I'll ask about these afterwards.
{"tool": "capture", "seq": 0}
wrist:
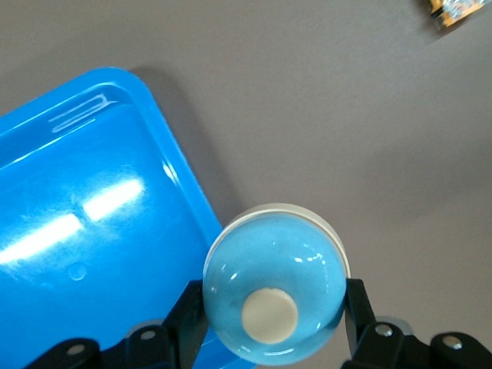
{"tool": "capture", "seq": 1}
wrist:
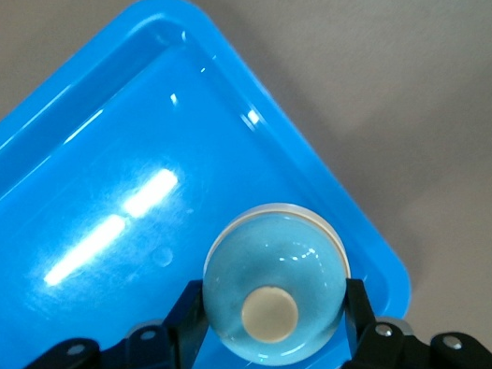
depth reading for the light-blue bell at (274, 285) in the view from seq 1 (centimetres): 12.8
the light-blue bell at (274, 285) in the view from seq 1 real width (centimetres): 5.5
